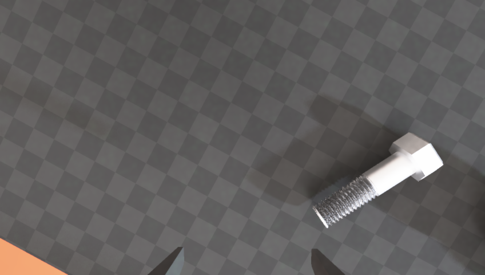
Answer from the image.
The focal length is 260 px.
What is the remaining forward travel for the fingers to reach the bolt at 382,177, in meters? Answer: 0.029 m
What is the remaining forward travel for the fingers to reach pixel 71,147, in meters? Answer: 0.051 m
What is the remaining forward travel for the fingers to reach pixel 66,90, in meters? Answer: 0.051 m
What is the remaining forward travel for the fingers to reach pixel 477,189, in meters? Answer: 0.048 m
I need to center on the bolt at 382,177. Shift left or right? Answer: right
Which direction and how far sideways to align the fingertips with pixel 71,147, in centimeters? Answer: 12.1 cm to the left
